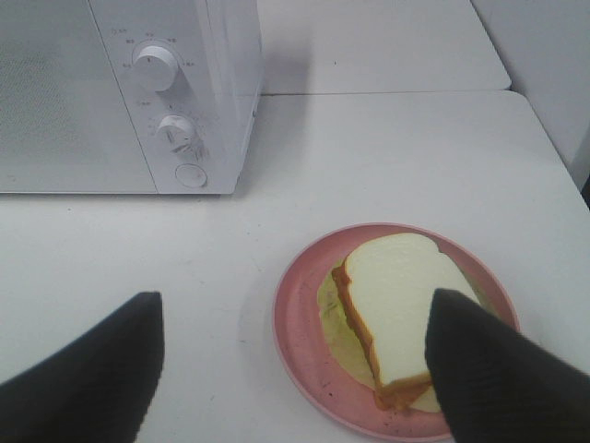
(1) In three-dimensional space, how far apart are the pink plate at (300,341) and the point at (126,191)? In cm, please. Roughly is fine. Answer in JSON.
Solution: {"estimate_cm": 28}
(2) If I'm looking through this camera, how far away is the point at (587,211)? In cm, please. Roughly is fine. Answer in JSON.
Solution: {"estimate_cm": 51}
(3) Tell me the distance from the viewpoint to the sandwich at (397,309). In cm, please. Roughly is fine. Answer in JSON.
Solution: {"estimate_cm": 38}
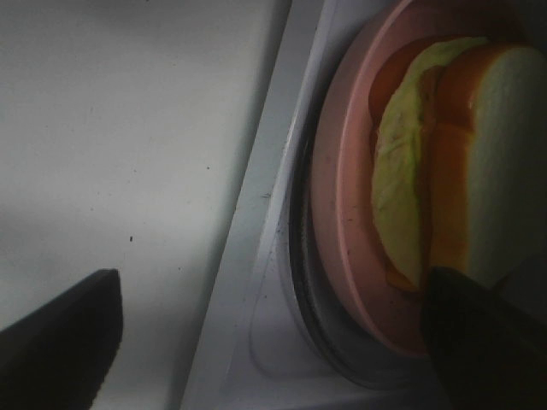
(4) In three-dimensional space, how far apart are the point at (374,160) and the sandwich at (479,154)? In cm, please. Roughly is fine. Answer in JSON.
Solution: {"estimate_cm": 5}
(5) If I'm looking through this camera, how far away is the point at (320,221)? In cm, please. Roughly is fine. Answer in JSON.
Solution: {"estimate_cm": 20}
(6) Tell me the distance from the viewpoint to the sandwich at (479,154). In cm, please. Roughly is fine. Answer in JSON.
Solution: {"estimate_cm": 22}
